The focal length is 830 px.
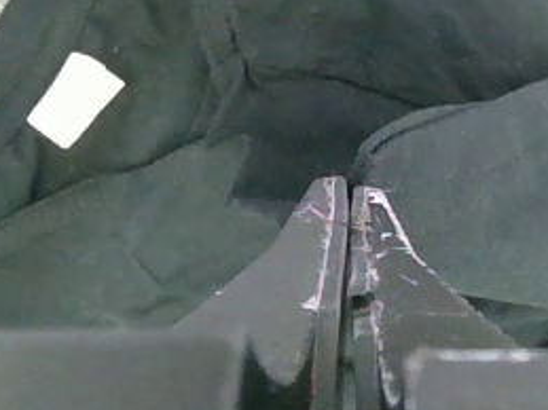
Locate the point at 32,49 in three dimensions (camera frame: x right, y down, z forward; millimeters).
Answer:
(-88, -57, 308)

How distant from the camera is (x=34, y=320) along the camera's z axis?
12.58 inches

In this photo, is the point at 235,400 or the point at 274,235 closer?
the point at 235,400

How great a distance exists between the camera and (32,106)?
0.311m

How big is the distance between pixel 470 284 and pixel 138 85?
0.142m

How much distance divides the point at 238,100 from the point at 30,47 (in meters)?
0.078

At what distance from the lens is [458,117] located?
27.8 cm

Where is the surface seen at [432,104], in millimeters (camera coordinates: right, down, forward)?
(63, -40, 321)

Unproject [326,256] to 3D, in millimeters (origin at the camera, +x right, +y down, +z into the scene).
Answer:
(7, 7, 110)

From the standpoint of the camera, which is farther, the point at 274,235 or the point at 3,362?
the point at 274,235

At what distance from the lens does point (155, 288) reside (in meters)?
0.324

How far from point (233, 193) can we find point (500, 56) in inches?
4.58

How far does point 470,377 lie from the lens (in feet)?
0.112

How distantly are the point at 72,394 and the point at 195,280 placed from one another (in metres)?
0.291

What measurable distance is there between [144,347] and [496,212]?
0.260 meters

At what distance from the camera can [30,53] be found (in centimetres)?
30.8

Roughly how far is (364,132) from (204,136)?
0.062 metres

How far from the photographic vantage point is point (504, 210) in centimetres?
28.4

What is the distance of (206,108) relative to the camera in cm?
31.9

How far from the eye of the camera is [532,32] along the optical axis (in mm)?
313
